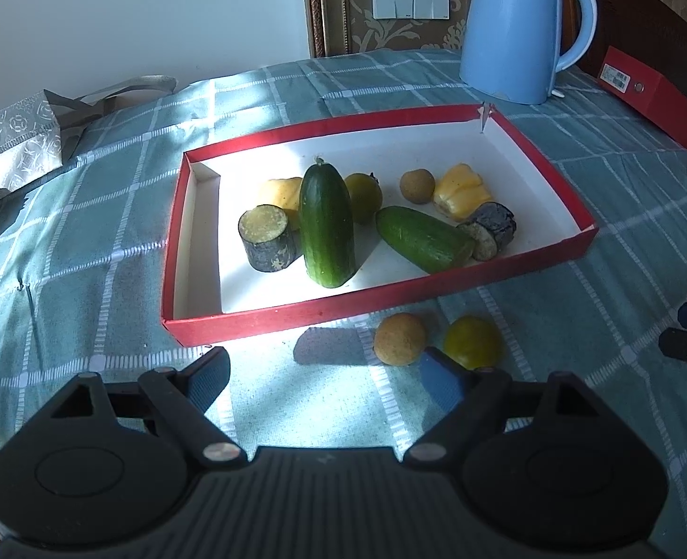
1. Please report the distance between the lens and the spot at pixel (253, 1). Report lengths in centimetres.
The depth is 47.2 cm.
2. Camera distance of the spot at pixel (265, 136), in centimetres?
Its depth is about 29.9 cm.
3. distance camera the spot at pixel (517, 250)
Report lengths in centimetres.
About 24.7 cm.
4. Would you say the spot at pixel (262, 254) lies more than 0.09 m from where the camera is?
yes
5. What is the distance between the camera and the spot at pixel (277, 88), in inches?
Approximately 17.4 in.
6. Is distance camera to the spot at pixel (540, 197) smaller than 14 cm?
no
